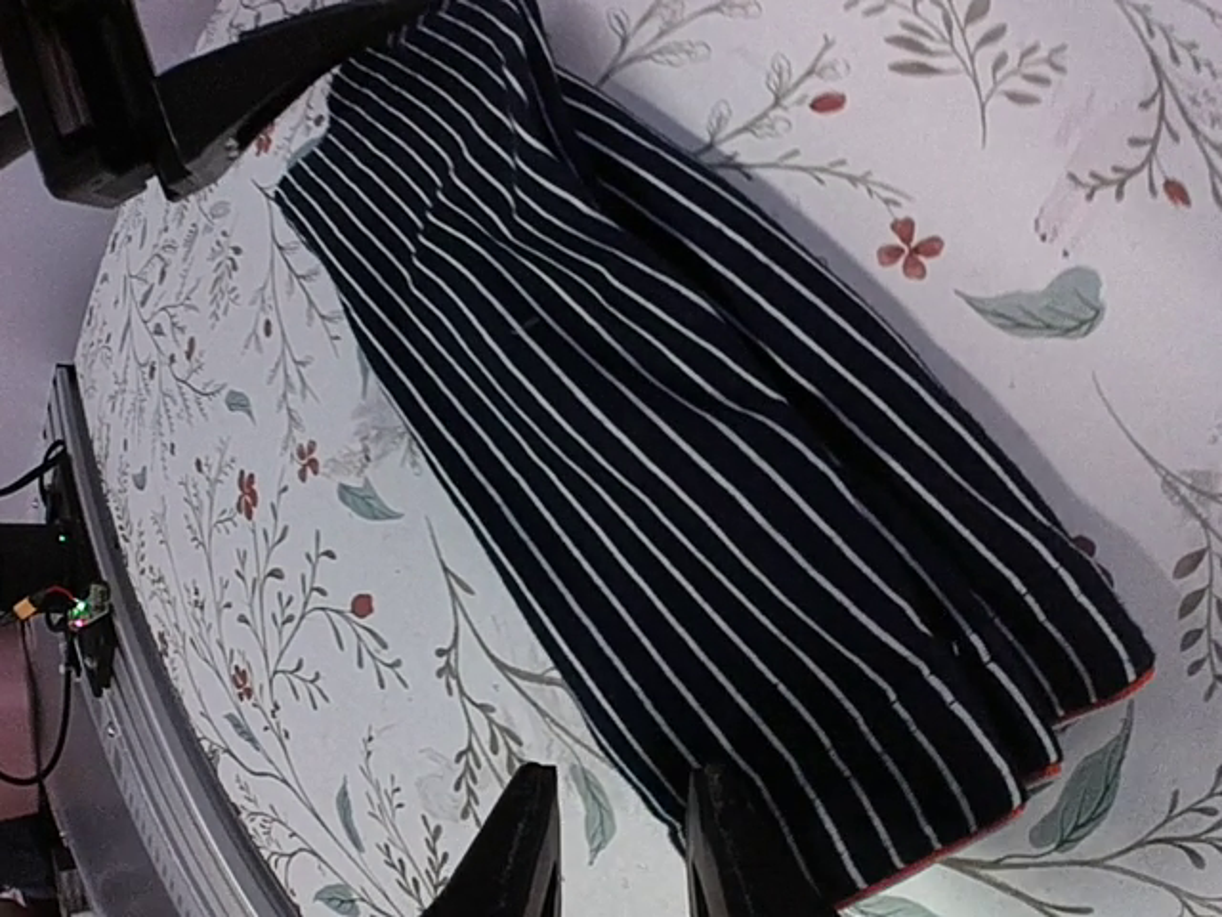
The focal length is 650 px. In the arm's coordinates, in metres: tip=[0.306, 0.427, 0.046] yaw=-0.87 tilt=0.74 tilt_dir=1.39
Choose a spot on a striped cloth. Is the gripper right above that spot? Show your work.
Striped cloth: at (783, 572)
Where the gripper would land: (683, 745)
Error right in the image ≈ 0.020 m
Error up in the image ≈ 0.033 m
Image right, in the arm's axes = (cos(yaw), sin(yaw)) = (cos(-0.87), sin(-0.87)) = (0.645, -0.764)
Image up, in the arm's axes = (-sin(yaw), cos(yaw)) = (0.764, 0.645)
Move = error right · image right + error up · image up = 0.020 · (0.645, -0.764) + 0.033 · (0.764, 0.645) = (0.038, 0.006) m
Goal = tip + move = (0.306, 0.427) + (0.038, 0.006) = (0.344, 0.433) m
Length of the move = √(0.038² + 0.006²) = 0.038 m
Lined up (within 0.02 m)? 0.038 ≥ 0.02, so no
